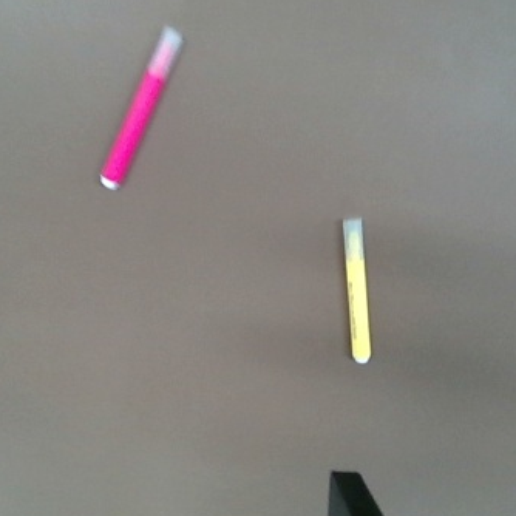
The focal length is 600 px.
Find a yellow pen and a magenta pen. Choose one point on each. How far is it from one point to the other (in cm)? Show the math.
Yellow pen: pixel (351, 226), depth ~ 51.0 cm
Magenta pen: pixel (169, 47), depth ~ 46.9 cm
Gap across the image ~ 20.6 cm
Depth gap = 51.0 - 46.9 = 4.1 cm
Straight-line distance = sqrt(gap across the image**2 + depth gap**2) = sqrt(20.6**2 + 4.1**2) = 21.0 cm
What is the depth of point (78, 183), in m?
0.506
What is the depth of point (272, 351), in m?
0.549
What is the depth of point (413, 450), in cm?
57.6
